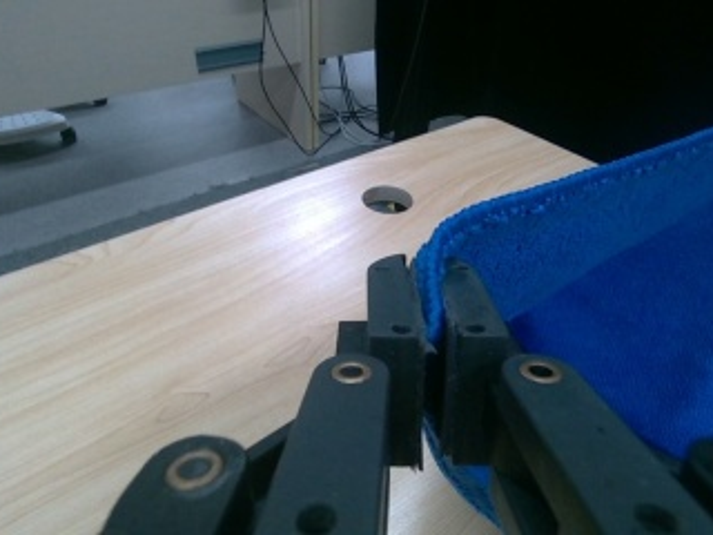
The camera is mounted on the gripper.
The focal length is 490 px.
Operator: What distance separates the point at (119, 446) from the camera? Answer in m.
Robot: roughly 0.266 meters
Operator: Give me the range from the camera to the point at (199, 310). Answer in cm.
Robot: roughly 34.6 centimeters
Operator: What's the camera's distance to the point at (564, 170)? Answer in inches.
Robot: roughly 20.9 inches
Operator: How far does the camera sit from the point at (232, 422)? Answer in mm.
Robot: roughly 280 millimeters
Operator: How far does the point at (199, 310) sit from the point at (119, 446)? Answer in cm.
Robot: roughly 10.6 centimeters
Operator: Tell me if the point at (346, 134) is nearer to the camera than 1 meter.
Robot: no
